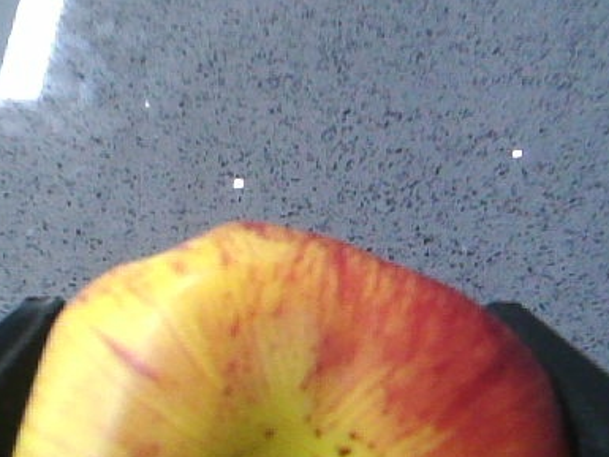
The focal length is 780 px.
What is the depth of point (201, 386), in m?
0.08
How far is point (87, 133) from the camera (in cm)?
39.4
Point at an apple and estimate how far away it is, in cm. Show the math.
Position in the image: (258, 396)
Edge pixels: (32, 394), (552, 394)
Span in pixels = 552 - 32 = 520 px
Actual span ≈ 5.8 cm
Depth = focal length × actual span / span in pixels = 780 × 5.8 / 520 = 8.7 cm
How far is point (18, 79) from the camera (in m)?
0.41
